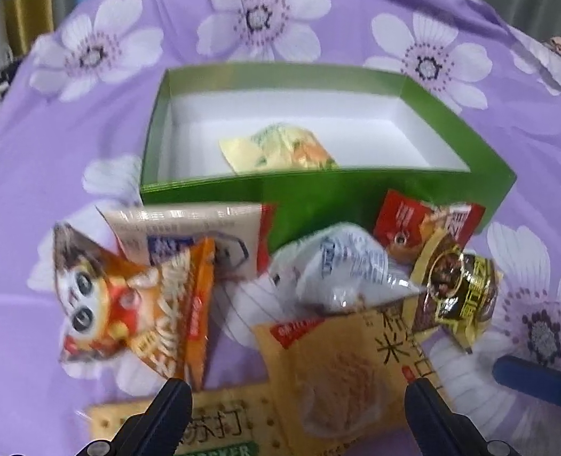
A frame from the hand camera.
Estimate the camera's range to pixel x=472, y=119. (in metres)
0.439 m
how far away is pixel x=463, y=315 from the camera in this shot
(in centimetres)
16.7 cm
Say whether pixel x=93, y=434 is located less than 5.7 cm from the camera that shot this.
Nope
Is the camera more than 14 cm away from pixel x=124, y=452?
Nope
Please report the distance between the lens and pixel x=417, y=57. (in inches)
19.3 in
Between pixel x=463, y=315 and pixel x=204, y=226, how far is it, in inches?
6.0 in
